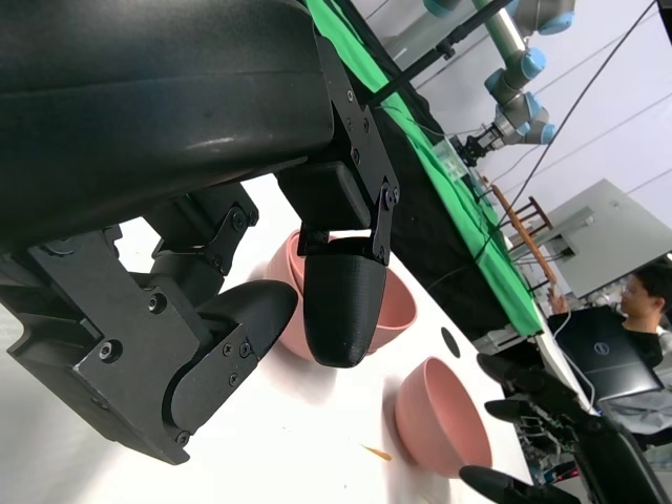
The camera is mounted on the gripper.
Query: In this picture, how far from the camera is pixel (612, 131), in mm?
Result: 2172 millimetres.
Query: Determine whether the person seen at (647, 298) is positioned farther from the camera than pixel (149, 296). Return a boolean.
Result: True
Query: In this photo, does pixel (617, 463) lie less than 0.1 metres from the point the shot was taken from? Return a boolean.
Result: False
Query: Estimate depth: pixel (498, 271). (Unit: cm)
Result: 110.3 centimetres.
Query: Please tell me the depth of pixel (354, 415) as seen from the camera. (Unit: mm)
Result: 364 millimetres.
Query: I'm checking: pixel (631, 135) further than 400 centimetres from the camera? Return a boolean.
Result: False
